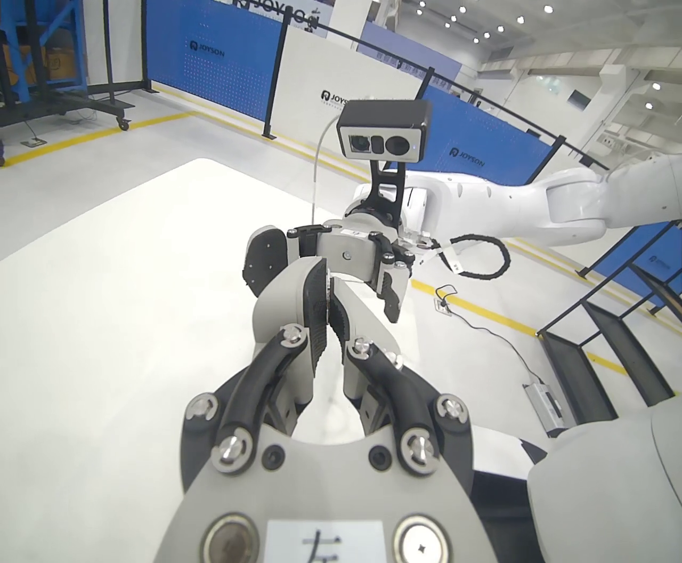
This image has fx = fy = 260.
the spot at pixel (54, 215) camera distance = 3.8 feet.
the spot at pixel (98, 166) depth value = 5.0 feet.
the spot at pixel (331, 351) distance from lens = 1.2 feet.
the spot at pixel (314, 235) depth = 0.7 feet.
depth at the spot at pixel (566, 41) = 12.1 feet.
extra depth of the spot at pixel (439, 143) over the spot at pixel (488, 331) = 2.8 feet.
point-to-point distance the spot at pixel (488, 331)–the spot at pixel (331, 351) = 5.8 feet.
